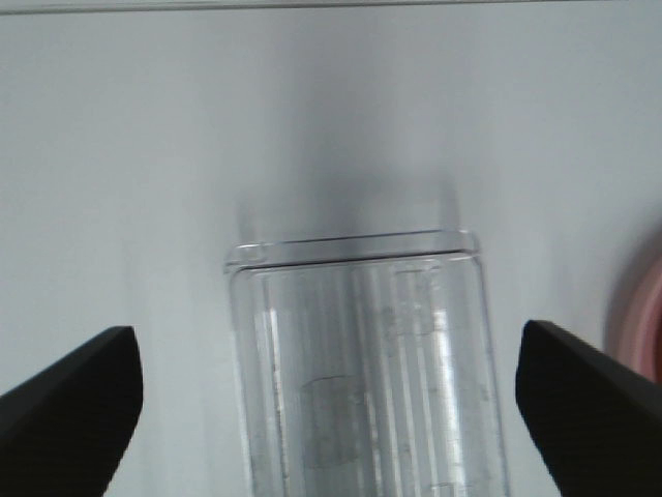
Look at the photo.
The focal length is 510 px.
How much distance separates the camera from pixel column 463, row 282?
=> Approx. 30.9 centimeters.
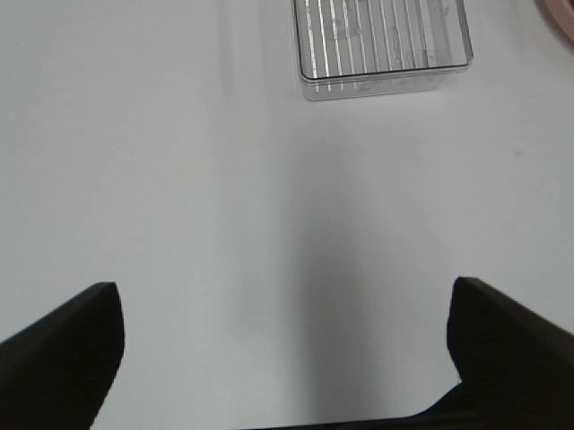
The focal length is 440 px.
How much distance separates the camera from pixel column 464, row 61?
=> Approx. 34.7 centimeters.
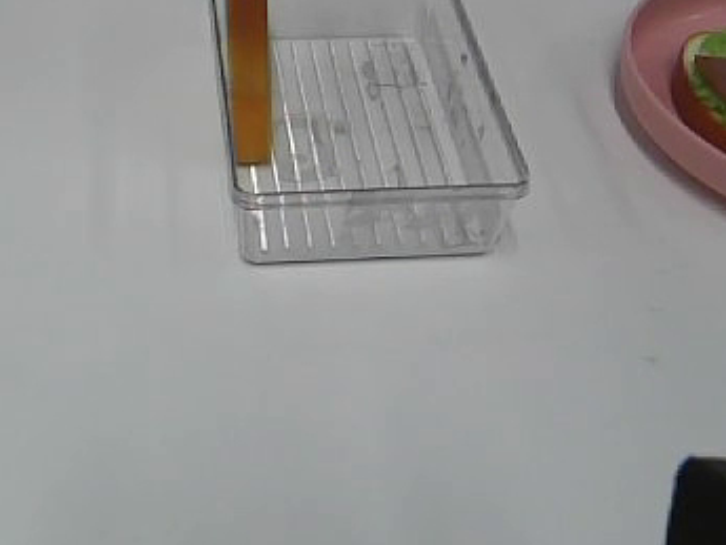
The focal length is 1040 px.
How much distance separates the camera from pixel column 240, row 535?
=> Approx. 38.4 centimeters.
